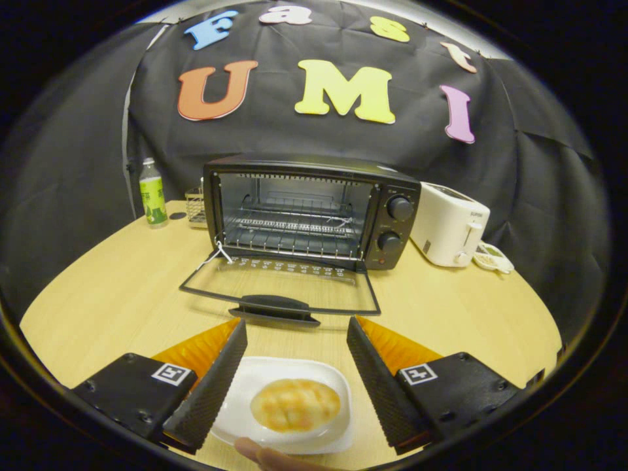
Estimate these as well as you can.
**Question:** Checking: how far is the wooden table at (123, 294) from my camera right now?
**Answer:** About 0.232 m.

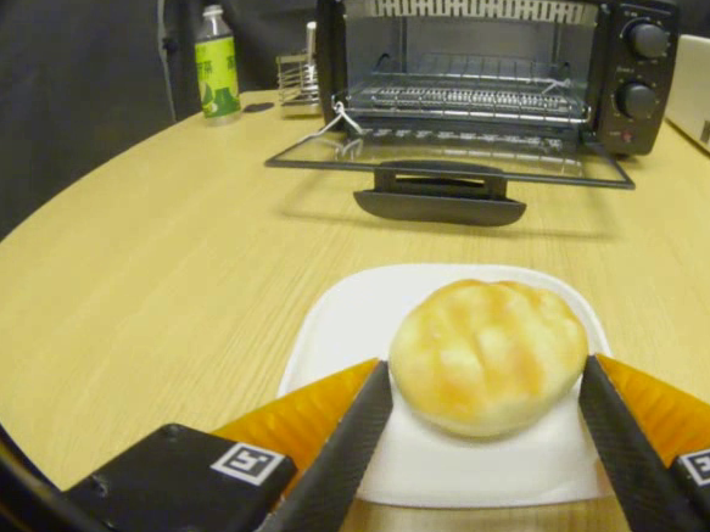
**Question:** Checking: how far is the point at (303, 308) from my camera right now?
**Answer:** About 0.220 m.

